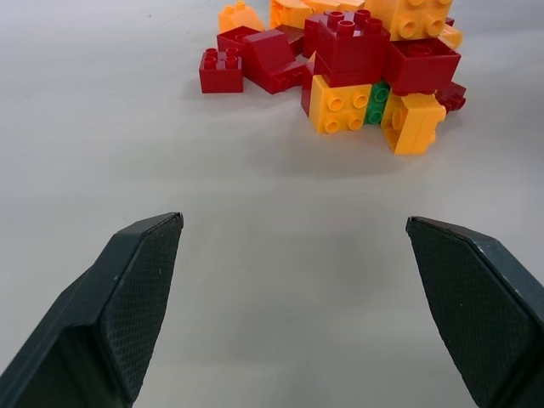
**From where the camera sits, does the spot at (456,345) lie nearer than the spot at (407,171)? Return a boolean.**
True

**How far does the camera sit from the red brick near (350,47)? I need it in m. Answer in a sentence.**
The depth of the red brick near (350,47) is 0.180 meters.

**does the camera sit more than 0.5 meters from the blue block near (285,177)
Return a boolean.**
I can't answer that: there isn't a blue block in the photo.

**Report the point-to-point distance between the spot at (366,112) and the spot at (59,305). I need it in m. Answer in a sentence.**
In the real scene, the spot at (366,112) and the spot at (59,305) are separated by 0.197 meters, point to point.

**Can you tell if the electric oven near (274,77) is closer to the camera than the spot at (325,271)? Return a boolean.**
I can't spot any electric oven.

